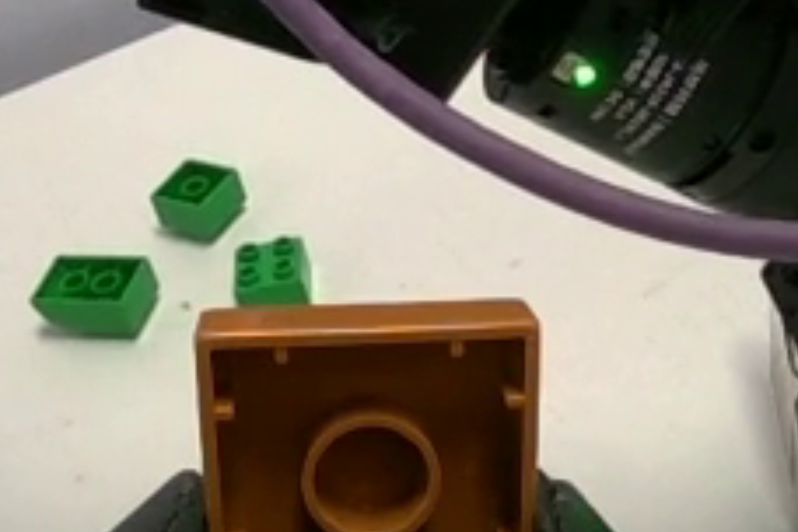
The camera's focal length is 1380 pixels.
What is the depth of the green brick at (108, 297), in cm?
64.5
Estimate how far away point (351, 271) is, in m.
0.630
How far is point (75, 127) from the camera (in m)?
0.763
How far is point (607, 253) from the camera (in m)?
0.610
